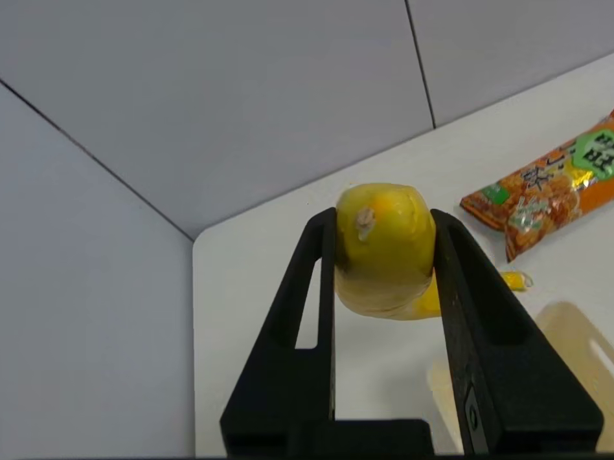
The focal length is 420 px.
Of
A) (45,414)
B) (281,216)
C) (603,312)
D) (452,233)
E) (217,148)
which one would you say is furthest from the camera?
(281,216)

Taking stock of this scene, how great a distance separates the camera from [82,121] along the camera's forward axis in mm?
479

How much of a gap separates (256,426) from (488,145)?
1.776 ft

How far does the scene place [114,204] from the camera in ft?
1.706

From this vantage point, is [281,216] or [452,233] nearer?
[452,233]

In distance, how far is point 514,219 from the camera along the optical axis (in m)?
0.404

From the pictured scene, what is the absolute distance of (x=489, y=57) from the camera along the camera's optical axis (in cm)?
50.4

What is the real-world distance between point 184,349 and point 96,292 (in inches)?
5.81

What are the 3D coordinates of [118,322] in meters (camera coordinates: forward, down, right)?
(0.452, 0.096, -0.193)

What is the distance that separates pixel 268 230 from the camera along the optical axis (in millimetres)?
606

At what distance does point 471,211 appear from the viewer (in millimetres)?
456

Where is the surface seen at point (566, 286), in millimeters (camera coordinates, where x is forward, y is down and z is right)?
(394, 57, 261)

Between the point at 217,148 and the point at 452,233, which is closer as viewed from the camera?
the point at 452,233

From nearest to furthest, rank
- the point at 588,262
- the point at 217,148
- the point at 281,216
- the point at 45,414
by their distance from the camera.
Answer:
the point at 45,414, the point at 588,262, the point at 217,148, the point at 281,216

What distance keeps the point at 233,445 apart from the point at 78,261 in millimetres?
419

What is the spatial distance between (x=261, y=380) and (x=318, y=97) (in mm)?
479

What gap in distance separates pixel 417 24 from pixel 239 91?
0.704 ft

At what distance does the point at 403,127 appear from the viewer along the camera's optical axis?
572 millimetres

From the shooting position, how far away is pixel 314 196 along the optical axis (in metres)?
0.604

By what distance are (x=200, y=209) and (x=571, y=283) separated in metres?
0.484

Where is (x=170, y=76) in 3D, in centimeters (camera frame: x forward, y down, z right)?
(45.9, -16.3, -14.3)

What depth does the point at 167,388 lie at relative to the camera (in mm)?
482
